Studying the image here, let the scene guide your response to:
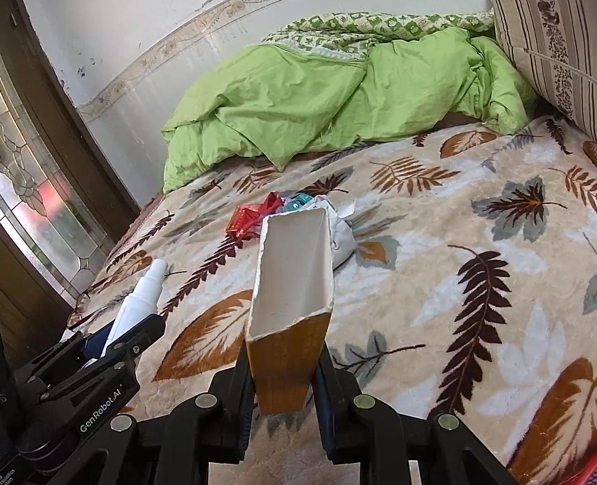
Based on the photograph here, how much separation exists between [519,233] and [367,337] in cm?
23.1

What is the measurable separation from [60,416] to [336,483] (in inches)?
7.63

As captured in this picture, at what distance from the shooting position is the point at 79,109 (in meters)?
0.90

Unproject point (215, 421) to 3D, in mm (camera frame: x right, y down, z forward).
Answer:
(-24, 52, 68)

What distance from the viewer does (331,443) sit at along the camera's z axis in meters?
0.07

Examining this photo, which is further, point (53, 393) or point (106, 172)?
point (106, 172)

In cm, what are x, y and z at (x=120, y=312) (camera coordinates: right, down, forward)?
(-13.5, 5.1, 17.9)

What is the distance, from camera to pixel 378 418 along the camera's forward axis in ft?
0.22

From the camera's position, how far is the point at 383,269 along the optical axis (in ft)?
1.02

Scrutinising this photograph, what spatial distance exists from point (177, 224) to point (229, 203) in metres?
0.15

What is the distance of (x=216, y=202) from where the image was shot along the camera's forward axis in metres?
0.65

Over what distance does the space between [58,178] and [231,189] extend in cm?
81.7

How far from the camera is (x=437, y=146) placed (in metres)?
0.51

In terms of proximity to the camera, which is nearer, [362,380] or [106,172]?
[362,380]

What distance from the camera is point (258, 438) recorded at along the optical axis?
0.20 meters

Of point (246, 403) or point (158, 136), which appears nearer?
point (246, 403)

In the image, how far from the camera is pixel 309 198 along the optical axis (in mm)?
470

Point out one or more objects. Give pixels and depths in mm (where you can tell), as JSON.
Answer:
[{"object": "open orange carton", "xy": [293, 314], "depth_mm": 77}, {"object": "glass-panelled door", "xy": [10, 162]}]
